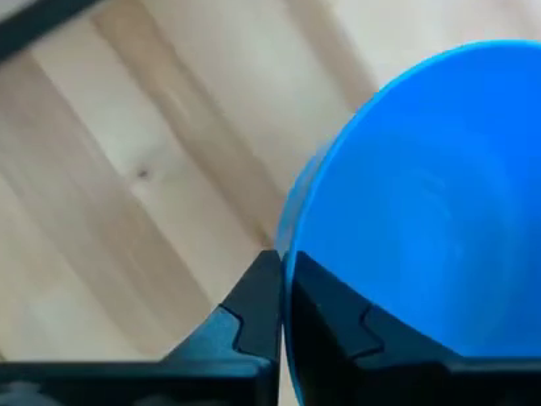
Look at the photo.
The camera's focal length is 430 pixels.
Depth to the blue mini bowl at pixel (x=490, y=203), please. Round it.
In camera coordinates, the blue mini bowl at pixel (x=490, y=203) has a depth of 0.15 m.
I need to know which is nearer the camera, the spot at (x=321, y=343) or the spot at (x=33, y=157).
Between the spot at (x=33, y=157) and the spot at (x=321, y=343), the nearer to the camera turns out to be the spot at (x=321, y=343).
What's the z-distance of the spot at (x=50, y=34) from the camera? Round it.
From the viewpoint of this photo, the spot at (x=50, y=34) is 0.19 m away.
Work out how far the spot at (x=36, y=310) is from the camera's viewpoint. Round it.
The range from the camera to the spot at (x=36, y=310) is 0.19 m.
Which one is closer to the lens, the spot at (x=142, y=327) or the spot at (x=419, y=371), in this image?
In this photo, of the spot at (x=142, y=327) and the spot at (x=419, y=371), the one closer to the camera is the spot at (x=419, y=371).
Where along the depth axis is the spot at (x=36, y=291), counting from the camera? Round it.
The camera depth at the spot at (x=36, y=291) is 0.19 m.
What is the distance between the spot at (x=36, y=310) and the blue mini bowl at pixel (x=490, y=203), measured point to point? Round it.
Measured in 3D, the distance from the spot at (x=36, y=310) to the blue mini bowl at pixel (x=490, y=203) is 0.20 m.
